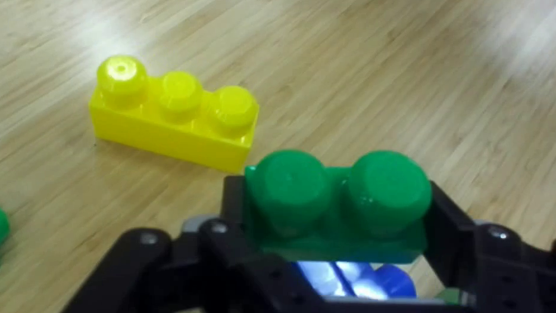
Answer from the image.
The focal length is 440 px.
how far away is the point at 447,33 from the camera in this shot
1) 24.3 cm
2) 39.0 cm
2
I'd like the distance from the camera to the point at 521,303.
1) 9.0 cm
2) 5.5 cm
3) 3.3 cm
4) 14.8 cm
1
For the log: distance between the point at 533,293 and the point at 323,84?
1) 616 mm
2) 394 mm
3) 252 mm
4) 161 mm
3
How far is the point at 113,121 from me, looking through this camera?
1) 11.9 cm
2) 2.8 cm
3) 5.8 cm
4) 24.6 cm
4
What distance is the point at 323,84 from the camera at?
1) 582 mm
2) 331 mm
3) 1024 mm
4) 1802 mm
2
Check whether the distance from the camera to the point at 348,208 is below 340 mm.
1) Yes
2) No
1
